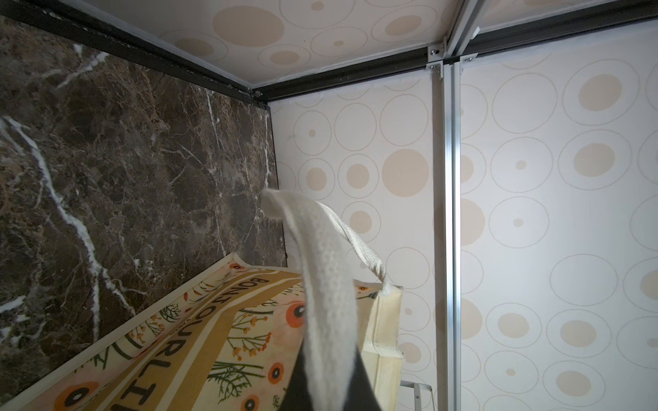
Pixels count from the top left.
**Question:** depth of the spot at (551,194)
Spell it out.
**Answer:** forty-six centimetres

**Question:** The spot at (398,161) and the spot at (111,153): which of them is farther from the lens?
**Answer:** the spot at (398,161)

**Question:** Compare the depth of the spot at (206,165) and the spot at (522,194); which is closer to the camera?
**Answer:** the spot at (206,165)

**Question:** what's the real distance the spot at (522,194) to the spot at (551,194)
Spell it out.
**Answer:** five centimetres

**Question:** What depth would a depth sensor at the camera report for the spot at (399,156)? Spell it out.
**Answer:** fifty-four centimetres

**Question:** I'd like the distance from the camera to the spot at (473,125). Spell it out.
**Answer:** forty-eight centimetres

